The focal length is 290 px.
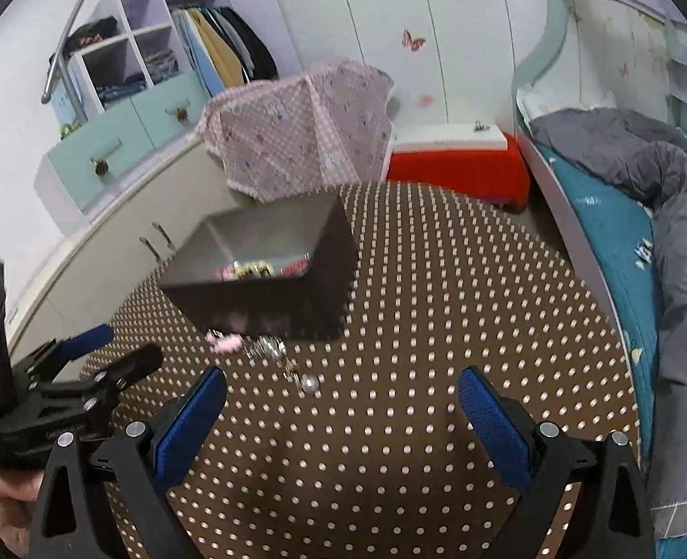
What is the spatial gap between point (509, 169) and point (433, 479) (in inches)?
53.38

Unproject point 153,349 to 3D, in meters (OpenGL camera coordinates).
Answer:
(-0.117, -0.042, -0.149)

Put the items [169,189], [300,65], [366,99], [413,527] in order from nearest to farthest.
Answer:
[413,527], [169,189], [366,99], [300,65]

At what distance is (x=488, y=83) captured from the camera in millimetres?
1100

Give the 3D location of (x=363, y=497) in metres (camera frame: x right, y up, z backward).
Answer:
(0.011, -0.116, -0.123)

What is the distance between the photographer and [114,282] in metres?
0.642

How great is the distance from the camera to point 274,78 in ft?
3.978

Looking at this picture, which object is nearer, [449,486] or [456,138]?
[449,486]

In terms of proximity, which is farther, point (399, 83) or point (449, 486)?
point (399, 83)

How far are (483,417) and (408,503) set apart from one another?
0.076 m

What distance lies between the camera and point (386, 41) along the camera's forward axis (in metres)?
1.094

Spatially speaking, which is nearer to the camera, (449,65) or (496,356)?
(496,356)

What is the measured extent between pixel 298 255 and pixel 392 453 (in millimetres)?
197

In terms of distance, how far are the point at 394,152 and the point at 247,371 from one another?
1.305 metres

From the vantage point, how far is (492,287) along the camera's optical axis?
0.197 metres

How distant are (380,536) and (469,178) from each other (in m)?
1.380

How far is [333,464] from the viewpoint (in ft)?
0.463

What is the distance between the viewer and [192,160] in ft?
2.910

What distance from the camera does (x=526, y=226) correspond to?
1181mm

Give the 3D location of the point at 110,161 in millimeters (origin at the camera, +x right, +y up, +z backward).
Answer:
(-745, 386, -654)

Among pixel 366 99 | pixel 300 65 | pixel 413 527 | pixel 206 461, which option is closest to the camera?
pixel 413 527

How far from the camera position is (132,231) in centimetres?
69.4

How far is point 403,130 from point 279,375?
1.493 m
